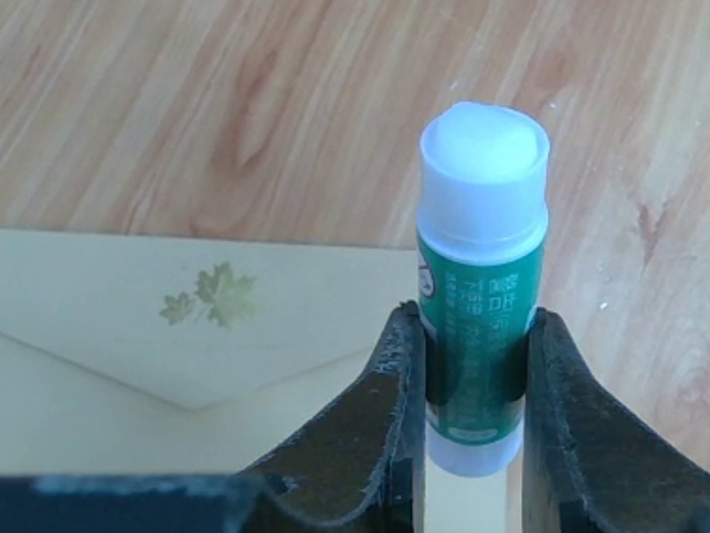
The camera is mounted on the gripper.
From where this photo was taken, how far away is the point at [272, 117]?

Roughly 12 in from the viewpoint.

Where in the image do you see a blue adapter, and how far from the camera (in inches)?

This photo doesn't show any blue adapter.

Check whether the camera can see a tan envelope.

Yep.

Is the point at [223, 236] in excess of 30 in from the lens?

Nope.

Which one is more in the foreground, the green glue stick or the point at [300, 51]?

Closer: the green glue stick

